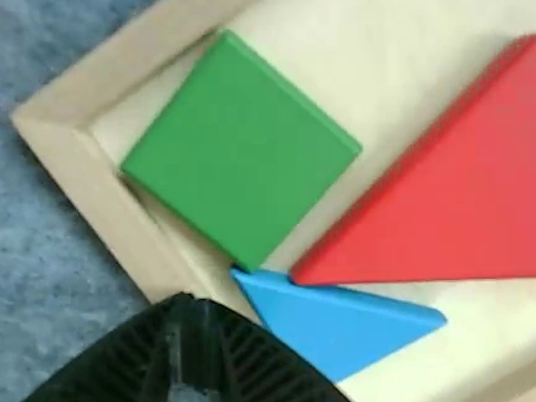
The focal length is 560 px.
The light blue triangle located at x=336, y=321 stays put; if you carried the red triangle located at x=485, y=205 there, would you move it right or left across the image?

left

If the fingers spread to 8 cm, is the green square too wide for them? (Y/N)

N

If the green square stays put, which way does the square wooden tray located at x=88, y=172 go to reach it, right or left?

right

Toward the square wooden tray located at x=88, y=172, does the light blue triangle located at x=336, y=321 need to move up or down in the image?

up

